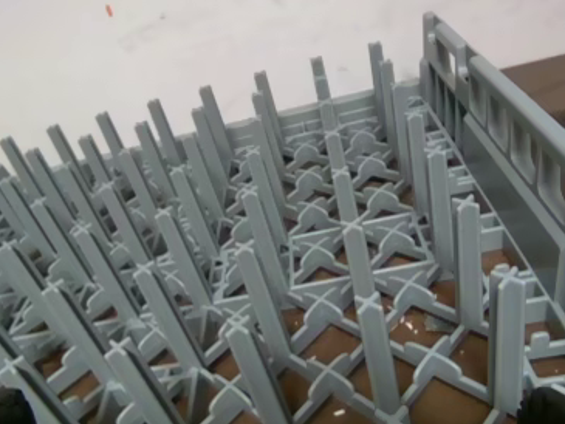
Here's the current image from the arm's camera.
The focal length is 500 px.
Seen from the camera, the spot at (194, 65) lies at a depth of 573 millimetres.
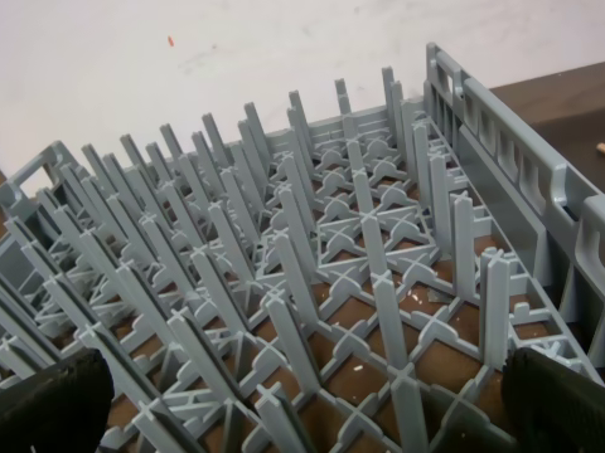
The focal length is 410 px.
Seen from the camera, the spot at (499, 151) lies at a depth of 303 millimetres.
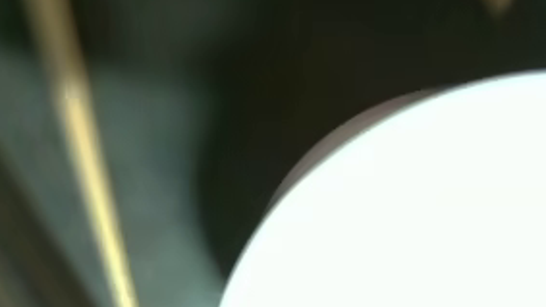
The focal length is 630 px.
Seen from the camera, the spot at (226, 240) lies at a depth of 166 millimetres.
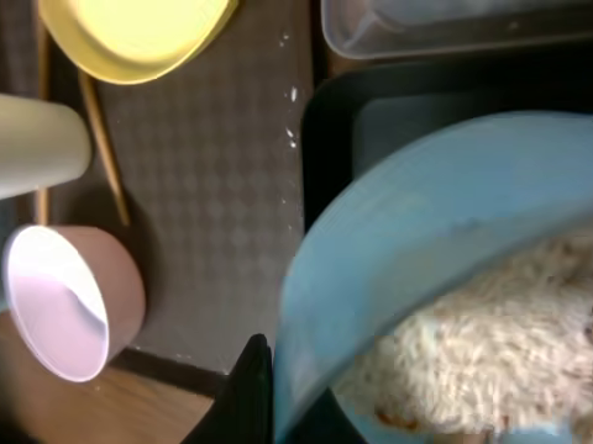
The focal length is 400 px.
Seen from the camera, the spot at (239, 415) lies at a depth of 65 millimetres.
